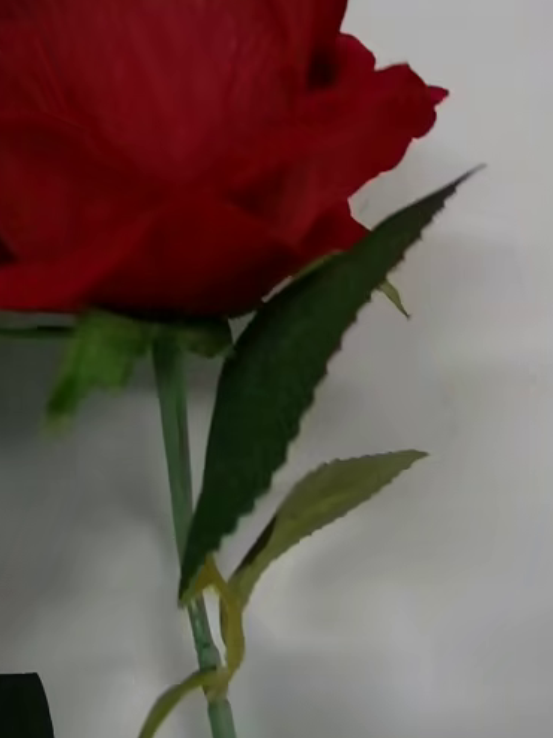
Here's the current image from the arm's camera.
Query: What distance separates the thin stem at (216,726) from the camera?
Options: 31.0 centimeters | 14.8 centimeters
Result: 14.8 centimeters
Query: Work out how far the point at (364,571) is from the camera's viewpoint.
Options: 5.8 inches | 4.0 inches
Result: 5.8 inches
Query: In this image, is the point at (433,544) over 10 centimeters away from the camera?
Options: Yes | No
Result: Yes
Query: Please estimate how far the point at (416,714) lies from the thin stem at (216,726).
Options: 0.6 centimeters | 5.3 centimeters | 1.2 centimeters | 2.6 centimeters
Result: 5.3 centimeters
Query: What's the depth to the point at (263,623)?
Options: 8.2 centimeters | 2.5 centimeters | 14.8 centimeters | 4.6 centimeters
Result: 14.8 centimeters
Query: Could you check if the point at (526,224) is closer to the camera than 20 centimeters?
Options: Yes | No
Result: Yes
